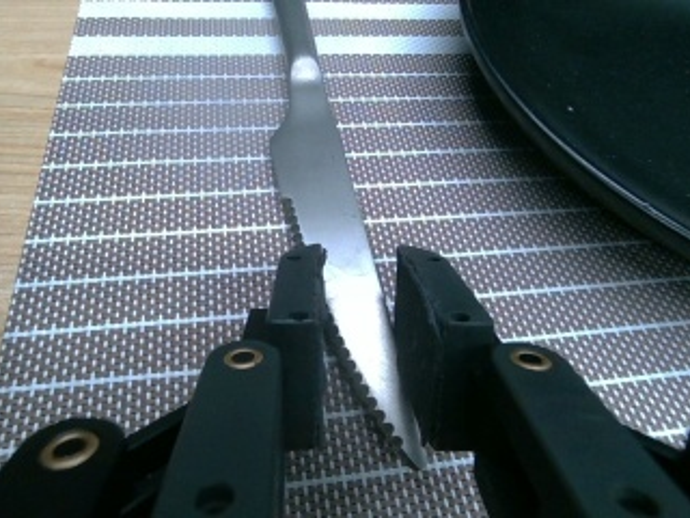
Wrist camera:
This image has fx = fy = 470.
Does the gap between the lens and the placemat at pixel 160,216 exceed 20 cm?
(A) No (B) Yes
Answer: (A)
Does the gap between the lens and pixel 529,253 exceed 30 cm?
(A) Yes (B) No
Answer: (B)
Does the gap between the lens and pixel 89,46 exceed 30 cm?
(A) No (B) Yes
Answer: (A)
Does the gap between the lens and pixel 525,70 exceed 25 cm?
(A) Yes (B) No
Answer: (B)
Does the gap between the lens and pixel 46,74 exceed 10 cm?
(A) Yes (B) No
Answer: (A)
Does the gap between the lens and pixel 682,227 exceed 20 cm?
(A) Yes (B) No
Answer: (B)
